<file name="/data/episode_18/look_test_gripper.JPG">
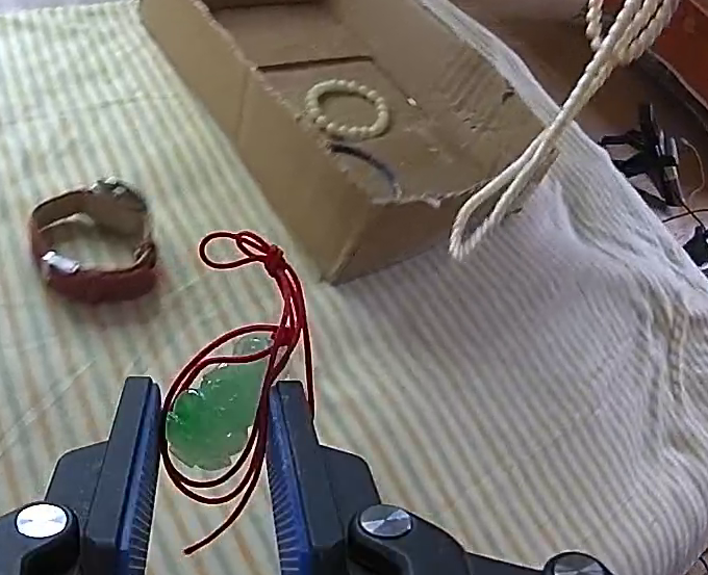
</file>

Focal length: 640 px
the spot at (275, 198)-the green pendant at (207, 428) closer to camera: The green pendant at (207, 428).
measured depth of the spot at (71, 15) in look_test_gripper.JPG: 37.9 cm.
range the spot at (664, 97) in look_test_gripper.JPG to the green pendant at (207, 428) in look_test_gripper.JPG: 187.1 cm.
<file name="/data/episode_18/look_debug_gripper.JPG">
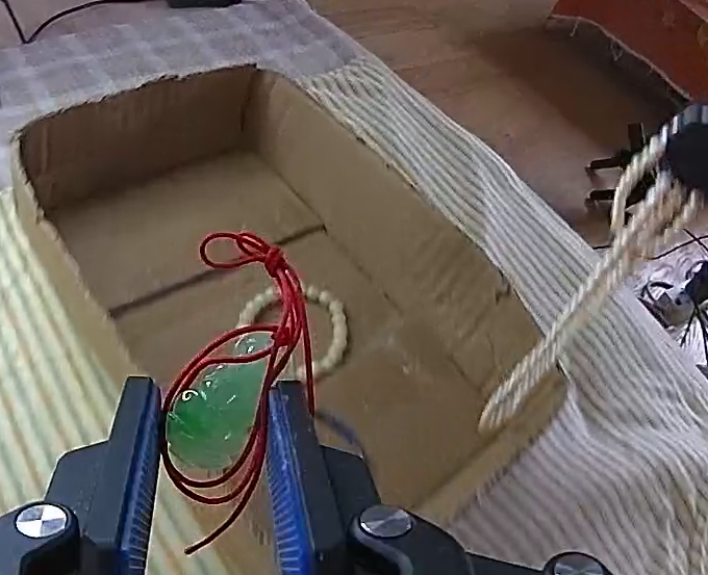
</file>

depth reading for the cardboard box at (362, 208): 36.1 cm.
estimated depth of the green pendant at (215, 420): 11.7 cm.
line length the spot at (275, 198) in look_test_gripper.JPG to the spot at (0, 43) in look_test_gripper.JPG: 20.9 cm.
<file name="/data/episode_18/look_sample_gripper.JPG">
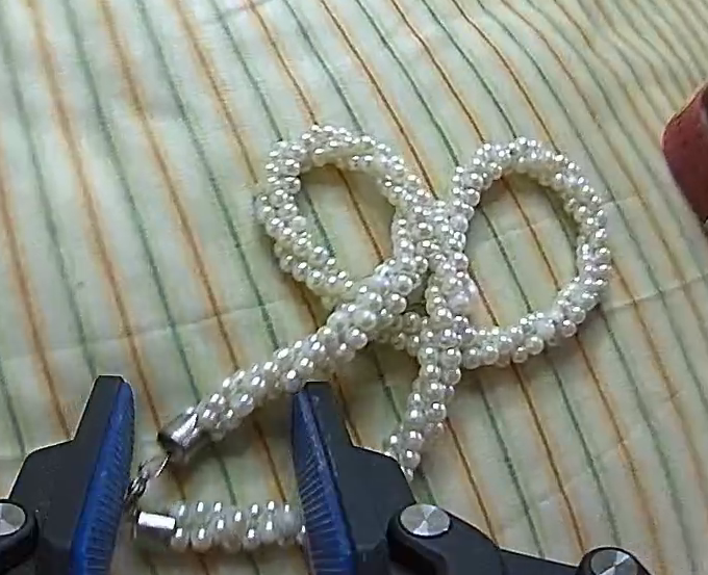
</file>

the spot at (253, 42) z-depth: 15.1 cm.
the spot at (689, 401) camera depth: 14.2 cm.
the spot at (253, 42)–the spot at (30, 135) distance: 6.0 cm.
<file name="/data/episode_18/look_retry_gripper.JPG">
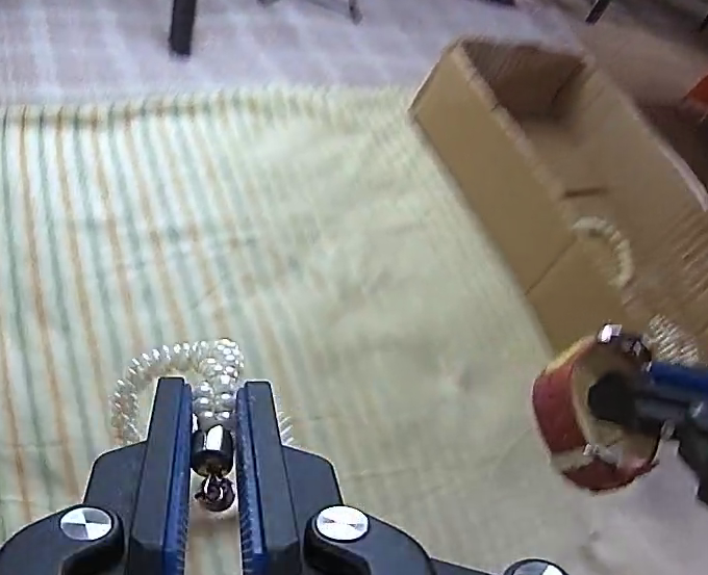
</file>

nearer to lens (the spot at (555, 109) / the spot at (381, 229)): The spot at (381, 229).
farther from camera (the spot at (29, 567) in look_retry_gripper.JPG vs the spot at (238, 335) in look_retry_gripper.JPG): The spot at (238, 335) in look_retry_gripper.JPG.
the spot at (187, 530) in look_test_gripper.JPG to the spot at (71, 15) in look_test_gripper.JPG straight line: 34.4 cm.
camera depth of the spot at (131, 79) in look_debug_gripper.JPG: 43.0 cm.
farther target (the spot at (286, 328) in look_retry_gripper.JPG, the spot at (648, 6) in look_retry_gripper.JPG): The spot at (648, 6) in look_retry_gripper.JPG.
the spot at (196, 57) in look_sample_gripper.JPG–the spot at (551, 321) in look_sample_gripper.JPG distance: 10.4 cm.
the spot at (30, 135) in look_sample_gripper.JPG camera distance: 13.0 cm.
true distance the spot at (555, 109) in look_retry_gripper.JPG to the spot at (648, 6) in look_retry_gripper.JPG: 242.1 cm.
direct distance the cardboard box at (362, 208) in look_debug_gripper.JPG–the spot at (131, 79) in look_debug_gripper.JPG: 20.8 cm.
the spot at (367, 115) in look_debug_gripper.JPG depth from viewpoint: 47.1 cm.
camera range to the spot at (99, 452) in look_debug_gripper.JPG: 9.1 cm.
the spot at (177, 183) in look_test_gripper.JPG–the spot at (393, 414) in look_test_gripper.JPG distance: 16.2 cm.
